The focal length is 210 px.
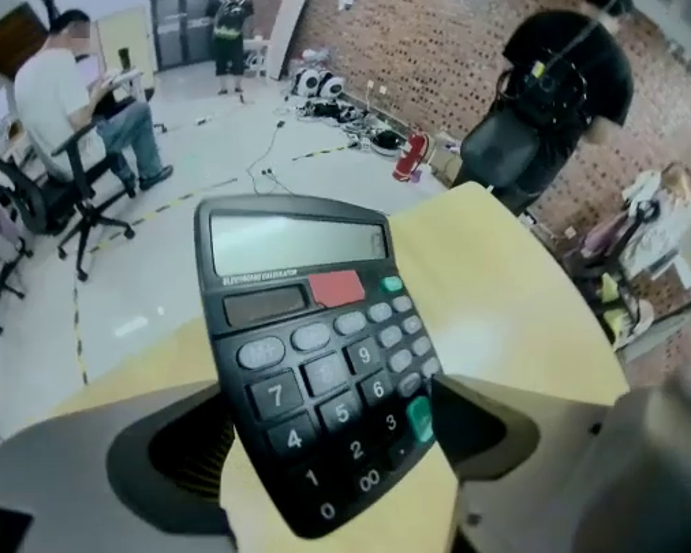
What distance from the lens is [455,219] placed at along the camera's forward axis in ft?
0.882

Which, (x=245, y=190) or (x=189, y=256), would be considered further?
(x=245, y=190)

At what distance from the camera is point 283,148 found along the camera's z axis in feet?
4.991

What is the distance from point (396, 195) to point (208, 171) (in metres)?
1.412

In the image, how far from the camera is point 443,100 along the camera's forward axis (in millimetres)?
1724

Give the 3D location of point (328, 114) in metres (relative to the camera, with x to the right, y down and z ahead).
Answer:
(-0.178, -1.908, 2.048)

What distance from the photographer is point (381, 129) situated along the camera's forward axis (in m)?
2.019

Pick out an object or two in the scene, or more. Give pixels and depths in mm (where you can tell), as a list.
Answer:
- bare brick wall (467, 47)
- red fire extinguisher (407, 156): 1439 mm

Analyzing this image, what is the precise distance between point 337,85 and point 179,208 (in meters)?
2.847

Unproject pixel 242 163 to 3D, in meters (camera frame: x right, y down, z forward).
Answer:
(-0.759, -0.850, 1.319)

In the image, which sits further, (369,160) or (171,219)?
(369,160)

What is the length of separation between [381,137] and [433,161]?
1.865ft

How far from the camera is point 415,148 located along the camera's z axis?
1371 millimetres

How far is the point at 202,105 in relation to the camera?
176.2 centimetres

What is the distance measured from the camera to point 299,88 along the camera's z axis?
2.279 metres

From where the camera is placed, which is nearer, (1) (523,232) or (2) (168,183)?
(1) (523,232)

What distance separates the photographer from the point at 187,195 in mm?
1064

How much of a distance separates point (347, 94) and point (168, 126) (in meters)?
2.461
